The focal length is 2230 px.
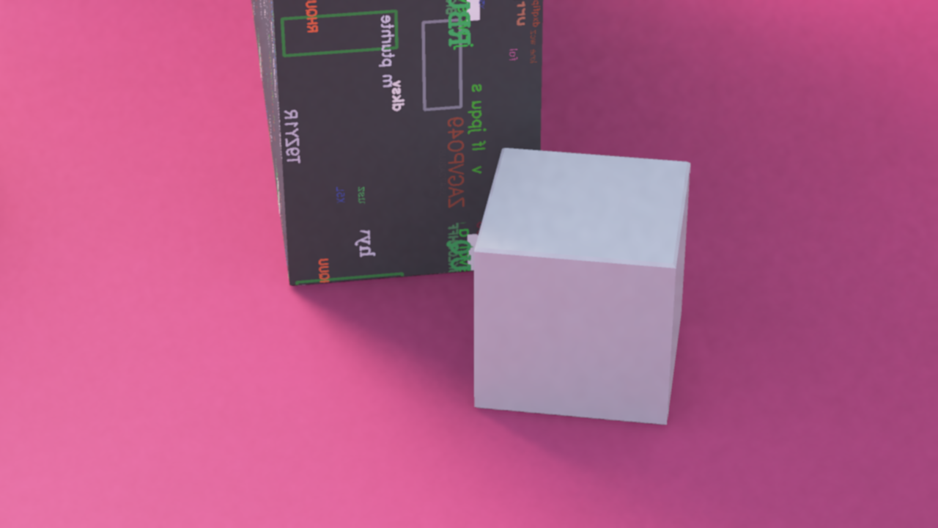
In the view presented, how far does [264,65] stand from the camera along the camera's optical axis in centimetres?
49.3

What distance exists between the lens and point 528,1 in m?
0.425

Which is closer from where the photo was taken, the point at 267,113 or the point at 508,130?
the point at 508,130

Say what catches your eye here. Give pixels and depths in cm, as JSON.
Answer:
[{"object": "cube", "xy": [580, 285], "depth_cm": 40.1}]

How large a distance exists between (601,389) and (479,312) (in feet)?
0.090

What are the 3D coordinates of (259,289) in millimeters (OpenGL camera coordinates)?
(-43, -5, -454)

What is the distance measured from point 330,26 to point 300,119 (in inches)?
0.83

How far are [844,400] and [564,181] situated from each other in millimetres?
67

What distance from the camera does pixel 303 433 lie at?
41.4cm

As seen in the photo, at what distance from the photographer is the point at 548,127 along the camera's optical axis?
50.7cm

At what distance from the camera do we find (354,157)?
0.439 m

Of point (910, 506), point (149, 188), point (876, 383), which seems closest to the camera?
point (910, 506)

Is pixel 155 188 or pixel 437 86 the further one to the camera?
pixel 155 188

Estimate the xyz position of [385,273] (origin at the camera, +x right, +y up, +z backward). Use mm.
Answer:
(-17, -2, -455)

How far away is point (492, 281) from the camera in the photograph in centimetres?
40.3

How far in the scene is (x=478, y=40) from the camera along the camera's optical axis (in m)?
0.428

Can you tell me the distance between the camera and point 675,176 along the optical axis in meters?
0.420

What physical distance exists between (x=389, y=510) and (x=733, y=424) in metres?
0.068
